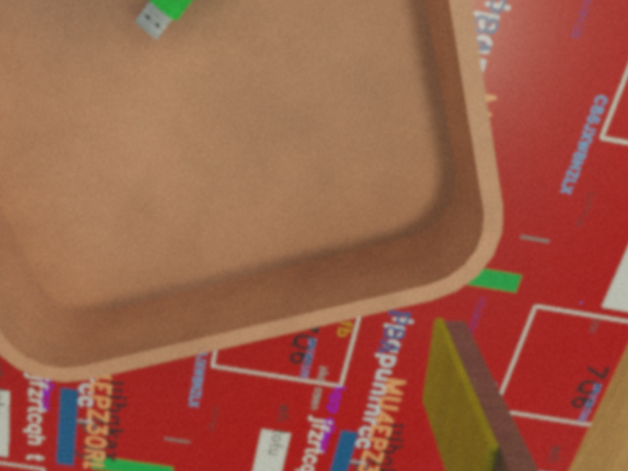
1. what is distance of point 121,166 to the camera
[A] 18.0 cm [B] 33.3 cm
B
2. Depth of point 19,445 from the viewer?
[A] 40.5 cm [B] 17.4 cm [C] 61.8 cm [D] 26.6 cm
A
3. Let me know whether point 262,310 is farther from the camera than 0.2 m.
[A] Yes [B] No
A
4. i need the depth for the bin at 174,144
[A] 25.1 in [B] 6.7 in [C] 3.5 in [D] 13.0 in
D
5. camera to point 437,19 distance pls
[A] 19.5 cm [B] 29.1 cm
B
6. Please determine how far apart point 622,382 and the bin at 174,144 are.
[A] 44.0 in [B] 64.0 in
A
